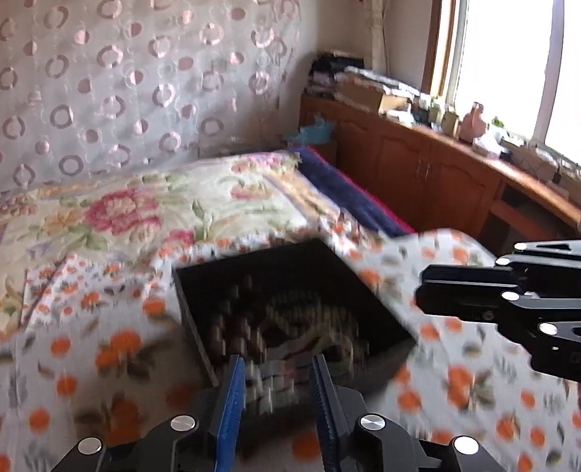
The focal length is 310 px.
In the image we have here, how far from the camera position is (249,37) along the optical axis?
171.8 cm

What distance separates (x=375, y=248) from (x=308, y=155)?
1.127 meters

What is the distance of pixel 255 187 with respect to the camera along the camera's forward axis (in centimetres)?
112.9

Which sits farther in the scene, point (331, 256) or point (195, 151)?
point (195, 151)

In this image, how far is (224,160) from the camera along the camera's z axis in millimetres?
1306

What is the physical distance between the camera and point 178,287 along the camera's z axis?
0.653 ft

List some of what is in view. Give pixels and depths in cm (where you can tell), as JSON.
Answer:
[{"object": "orange-print cloth", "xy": [41, 398], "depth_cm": 15.5}, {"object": "brown bead strand", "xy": [236, 329]}, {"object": "floral quilt", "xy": [117, 215], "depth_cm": 89.6}, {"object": "black open box", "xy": [190, 319], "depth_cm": 17.7}]

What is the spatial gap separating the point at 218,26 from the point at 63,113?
1.060 meters

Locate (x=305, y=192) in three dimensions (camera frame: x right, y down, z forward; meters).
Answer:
(0.057, -0.161, 1.145)

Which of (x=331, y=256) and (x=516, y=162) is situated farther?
(x=516, y=162)

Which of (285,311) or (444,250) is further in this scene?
(444,250)

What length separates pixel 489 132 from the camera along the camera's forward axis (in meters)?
1.314

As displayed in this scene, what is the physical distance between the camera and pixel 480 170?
115.5 centimetres

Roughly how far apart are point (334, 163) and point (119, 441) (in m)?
1.966

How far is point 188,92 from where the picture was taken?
1758mm

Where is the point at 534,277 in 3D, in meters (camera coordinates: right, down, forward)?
(0.136, 0.016, 0.134)

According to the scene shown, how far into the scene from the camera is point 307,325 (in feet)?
0.749

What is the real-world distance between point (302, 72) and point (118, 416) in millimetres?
2307
